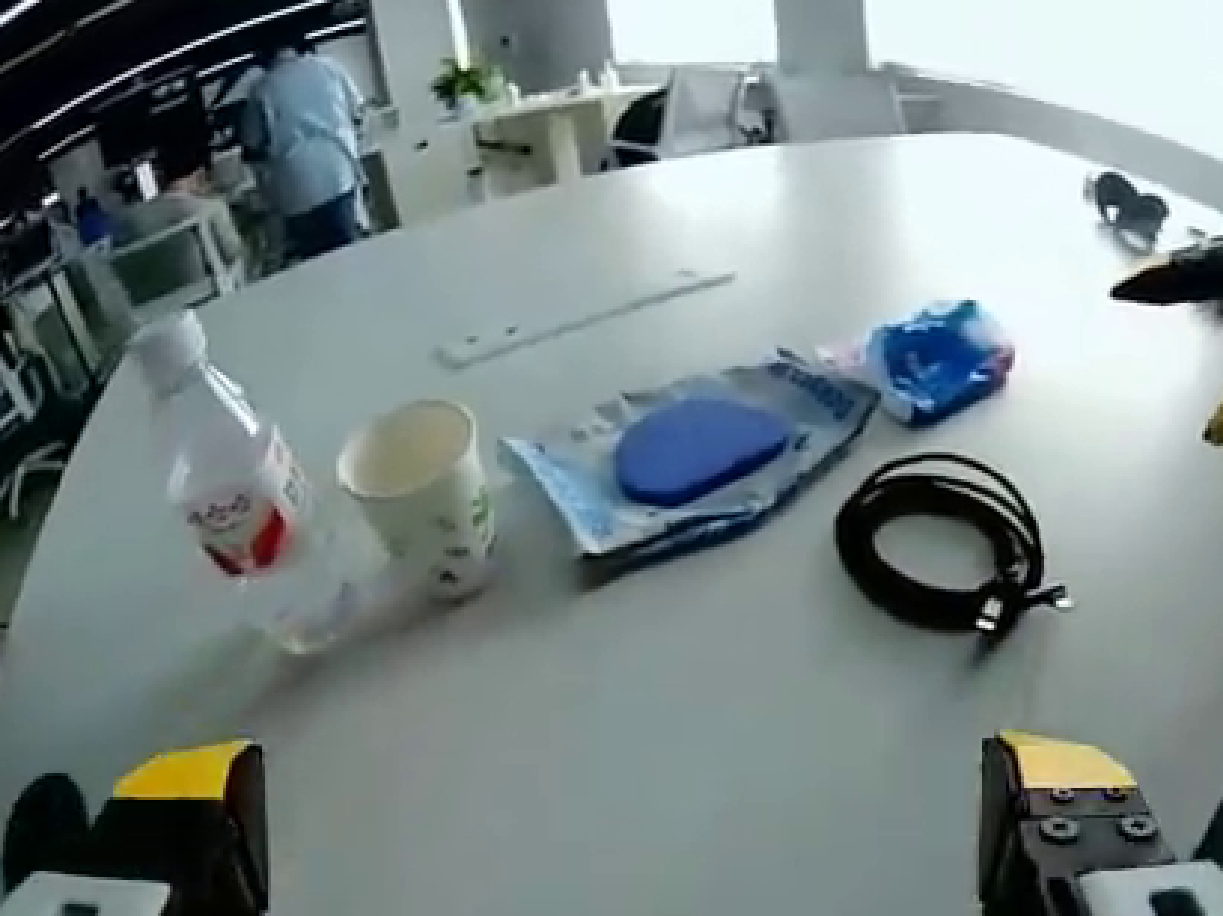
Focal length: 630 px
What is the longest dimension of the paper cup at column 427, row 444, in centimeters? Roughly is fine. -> It comes to about 9 centimeters.
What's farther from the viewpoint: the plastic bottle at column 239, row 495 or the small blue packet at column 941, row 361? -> The small blue packet sits farther back.
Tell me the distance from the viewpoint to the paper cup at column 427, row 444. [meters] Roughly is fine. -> About 0.30 meters.
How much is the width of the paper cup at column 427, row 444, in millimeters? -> 57 millimeters wide.
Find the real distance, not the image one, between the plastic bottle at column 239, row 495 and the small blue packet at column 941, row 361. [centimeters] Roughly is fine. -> About 45 centimeters.
